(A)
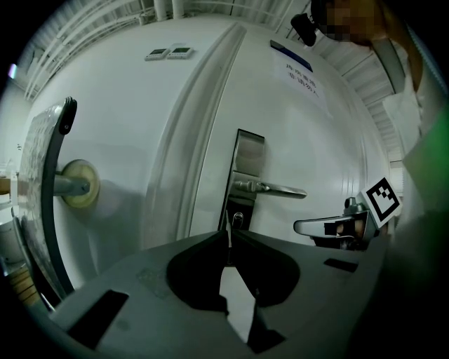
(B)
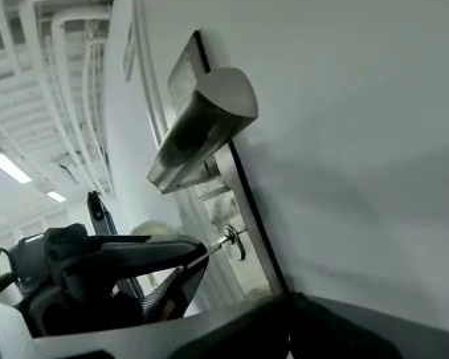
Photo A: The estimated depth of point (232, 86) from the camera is 9.4 inches.
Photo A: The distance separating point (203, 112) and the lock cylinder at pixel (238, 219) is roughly 10.2 inches.
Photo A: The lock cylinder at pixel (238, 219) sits 8.3 inches from the camera.
